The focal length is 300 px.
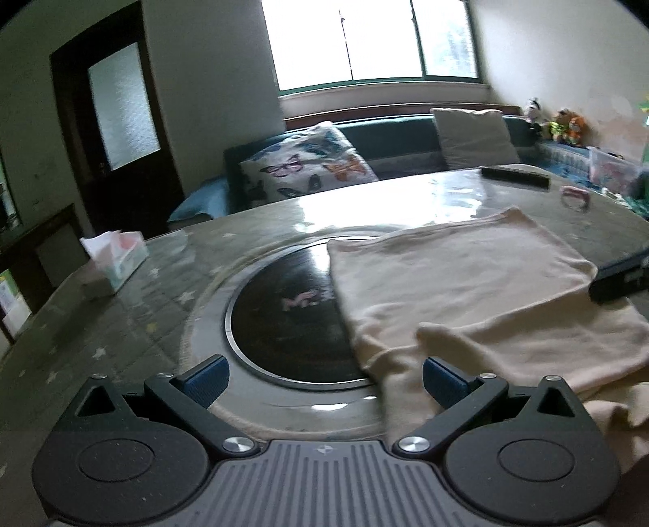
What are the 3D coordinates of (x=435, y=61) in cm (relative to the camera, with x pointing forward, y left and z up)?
(218.4, -105.2, 215.9)

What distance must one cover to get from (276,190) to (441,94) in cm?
200.9

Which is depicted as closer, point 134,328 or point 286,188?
point 134,328

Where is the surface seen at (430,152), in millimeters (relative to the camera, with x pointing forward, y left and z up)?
(1800, -700, 891)

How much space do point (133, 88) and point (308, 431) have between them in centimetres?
269.0

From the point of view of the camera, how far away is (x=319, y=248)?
1.291ft

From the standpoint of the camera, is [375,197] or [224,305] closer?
[224,305]

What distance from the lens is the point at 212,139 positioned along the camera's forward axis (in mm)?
1712

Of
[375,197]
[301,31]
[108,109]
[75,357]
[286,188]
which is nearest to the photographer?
[75,357]

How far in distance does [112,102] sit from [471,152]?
2762 millimetres

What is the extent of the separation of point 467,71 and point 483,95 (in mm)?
305

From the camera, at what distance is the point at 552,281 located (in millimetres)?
241

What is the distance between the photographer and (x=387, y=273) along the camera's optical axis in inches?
12.22

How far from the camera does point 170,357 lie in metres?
0.258

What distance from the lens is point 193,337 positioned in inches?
11.05

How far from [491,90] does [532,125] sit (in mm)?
862

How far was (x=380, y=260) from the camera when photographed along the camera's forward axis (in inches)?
13.19

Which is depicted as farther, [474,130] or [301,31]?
[301,31]

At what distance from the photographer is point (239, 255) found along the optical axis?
0.418 meters

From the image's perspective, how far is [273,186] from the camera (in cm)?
145.6

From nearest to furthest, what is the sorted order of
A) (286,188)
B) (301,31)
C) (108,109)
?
(286,188) → (108,109) → (301,31)

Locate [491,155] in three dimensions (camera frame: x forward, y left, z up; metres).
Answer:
(1.683, -1.117, 0.880)

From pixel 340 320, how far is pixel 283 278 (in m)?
0.107
